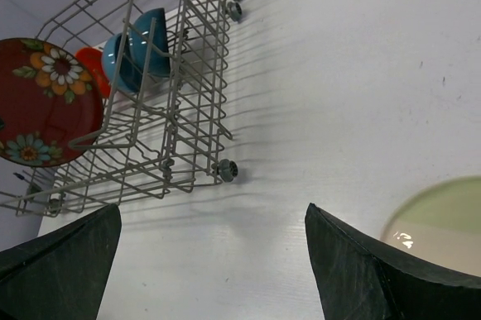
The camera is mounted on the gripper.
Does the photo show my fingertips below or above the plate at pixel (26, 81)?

Below.

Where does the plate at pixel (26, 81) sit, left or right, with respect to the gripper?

Left.

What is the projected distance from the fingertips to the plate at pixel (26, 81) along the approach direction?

0.259 meters.

